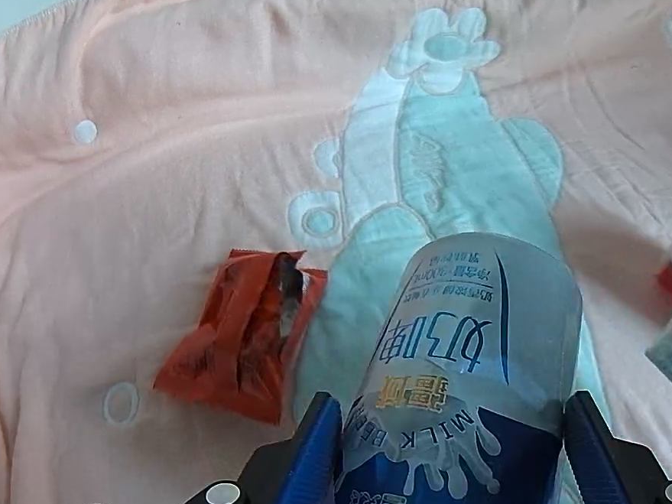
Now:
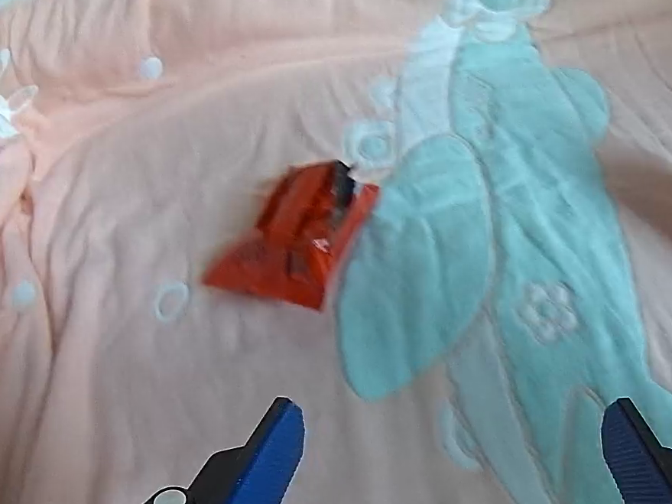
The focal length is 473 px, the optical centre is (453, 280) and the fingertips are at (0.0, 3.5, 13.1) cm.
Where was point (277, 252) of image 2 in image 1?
[226, 357]
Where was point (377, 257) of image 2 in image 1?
[330, 353]
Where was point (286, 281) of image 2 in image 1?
[237, 391]
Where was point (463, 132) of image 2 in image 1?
[413, 201]
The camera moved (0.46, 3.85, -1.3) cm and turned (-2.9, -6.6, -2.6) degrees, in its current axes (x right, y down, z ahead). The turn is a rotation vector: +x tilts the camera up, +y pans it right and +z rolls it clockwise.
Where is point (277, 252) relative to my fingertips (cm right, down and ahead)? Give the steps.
In image 1: (226, 357)
Lens distortion: too large to triangulate
Depth ~ 23.1 cm
Right of the camera ~ -9.0 cm
Down from the camera ~ -1.4 cm
Offset = (right, down, depth) - fingertips = (-9.0, -1.4, 23.1) - (0.0, 3.5, 13.1) = (-9.0, -4.9, 10.0) cm
Between the fingers? no
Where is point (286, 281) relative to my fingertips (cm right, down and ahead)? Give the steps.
In image 1: (237, 391)
Lens distortion: too large to triangulate
Depth ~ 22.9 cm
Right of the camera ~ -8.4 cm
Down from the camera ~ 0.1 cm
Offset = (right, down, depth) - fingertips = (-8.4, 0.1, 22.9) - (0.0, 3.5, 13.1) = (-8.4, -3.4, 9.8) cm
Between the fingers? no
